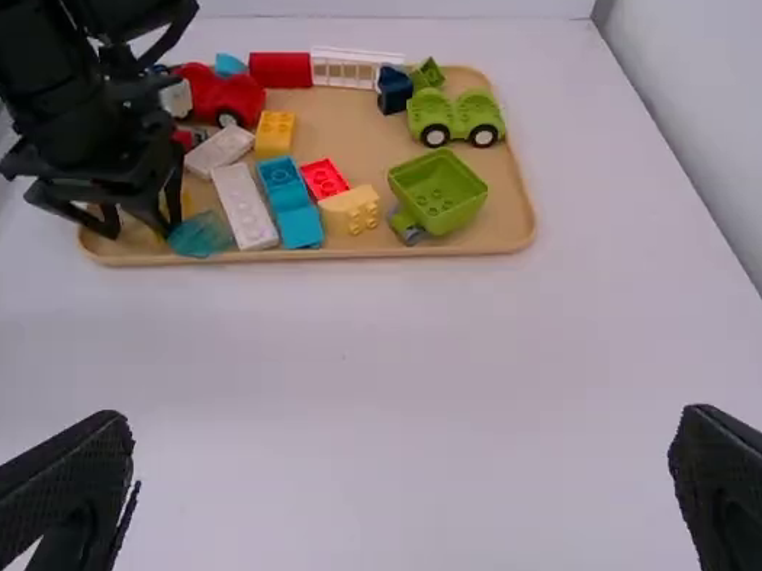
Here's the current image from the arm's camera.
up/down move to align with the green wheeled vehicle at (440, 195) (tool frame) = Down by 112 mm
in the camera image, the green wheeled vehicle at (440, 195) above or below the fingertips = Above
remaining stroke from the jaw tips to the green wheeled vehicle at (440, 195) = 382 mm
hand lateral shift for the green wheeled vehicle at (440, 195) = Right by 30 mm
